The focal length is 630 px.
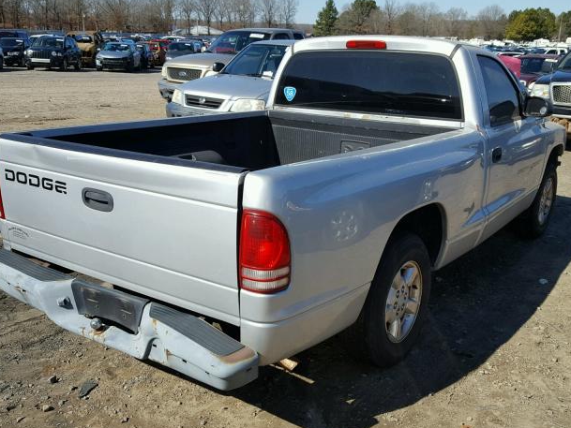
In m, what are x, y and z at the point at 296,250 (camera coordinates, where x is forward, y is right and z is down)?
(2.76, 0.05, 0.16)

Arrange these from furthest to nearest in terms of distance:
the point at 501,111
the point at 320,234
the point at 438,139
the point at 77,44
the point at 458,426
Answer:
the point at 77,44 > the point at 501,111 > the point at 438,139 > the point at 458,426 > the point at 320,234

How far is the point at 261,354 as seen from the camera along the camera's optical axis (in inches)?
111

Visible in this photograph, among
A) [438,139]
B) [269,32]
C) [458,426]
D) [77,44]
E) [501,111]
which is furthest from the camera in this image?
[77,44]

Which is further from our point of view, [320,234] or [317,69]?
[317,69]

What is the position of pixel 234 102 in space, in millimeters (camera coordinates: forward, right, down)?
(9873, -795, -1752)

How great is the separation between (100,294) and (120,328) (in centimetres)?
21

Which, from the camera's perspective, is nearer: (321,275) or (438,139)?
(321,275)

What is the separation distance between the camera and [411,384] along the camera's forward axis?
3740mm

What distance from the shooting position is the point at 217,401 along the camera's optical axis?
352 cm

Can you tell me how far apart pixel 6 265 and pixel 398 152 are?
229 cm

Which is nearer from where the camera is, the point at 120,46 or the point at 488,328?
the point at 488,328

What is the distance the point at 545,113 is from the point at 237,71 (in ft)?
23.2

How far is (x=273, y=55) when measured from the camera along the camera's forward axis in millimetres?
11310

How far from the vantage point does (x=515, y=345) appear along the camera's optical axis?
4304mm

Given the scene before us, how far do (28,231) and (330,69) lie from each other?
2.65m

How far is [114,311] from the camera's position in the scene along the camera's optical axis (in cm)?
313

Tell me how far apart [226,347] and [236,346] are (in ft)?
0.16

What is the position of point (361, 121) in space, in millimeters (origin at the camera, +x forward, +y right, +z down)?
(4776, 576, -704)

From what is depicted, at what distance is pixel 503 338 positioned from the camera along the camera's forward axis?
173 inches

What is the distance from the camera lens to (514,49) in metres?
48.6

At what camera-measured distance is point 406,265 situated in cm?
375

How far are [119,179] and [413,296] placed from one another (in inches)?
77.9
